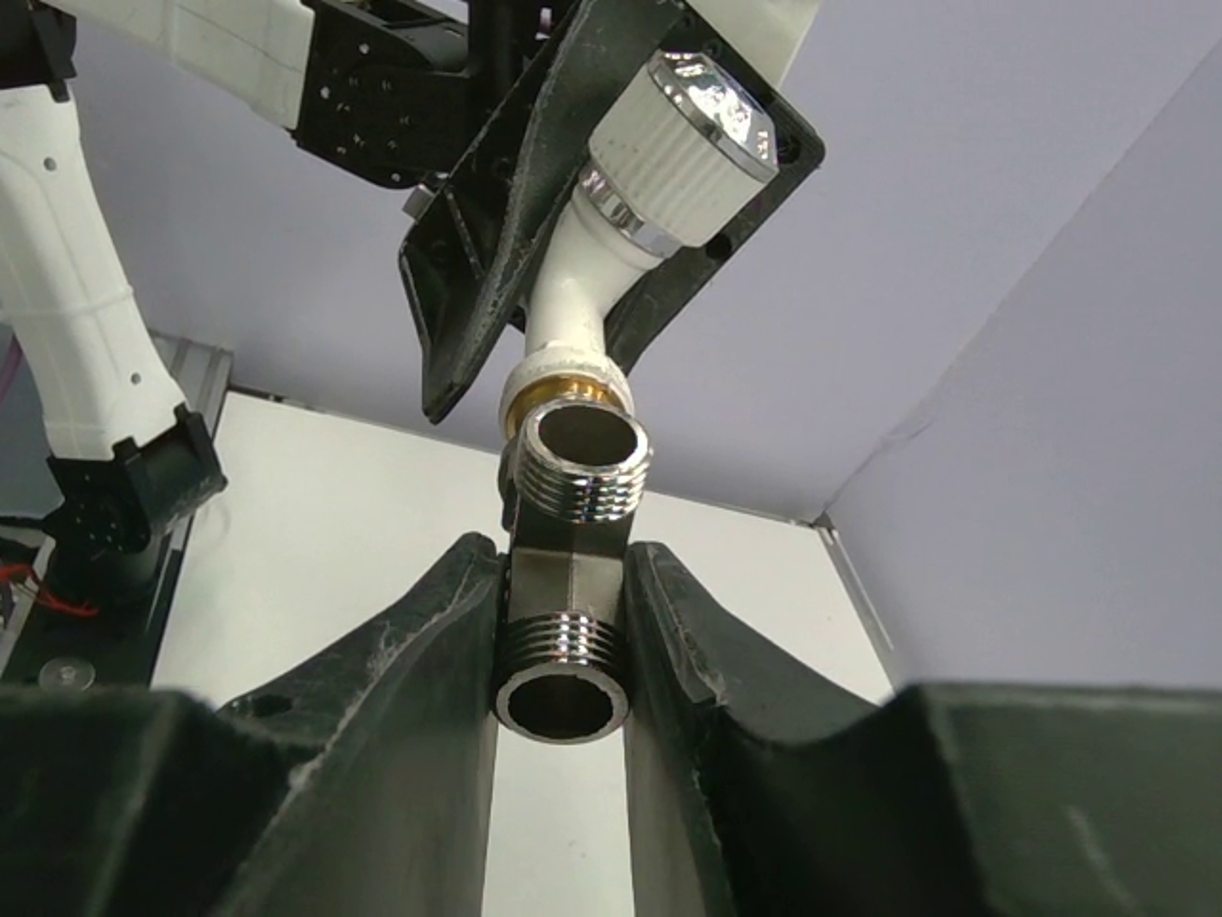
xyz of the metal fitting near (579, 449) relative to the camera, in millimetres, axes x right, y down, z forward. (1, -1, 135)
Please provide the camera-relative position of the ribbed white knob as an (x, y, z) triple in millimetres, using the convention x right, y down, z forward. (22, -66, 175)
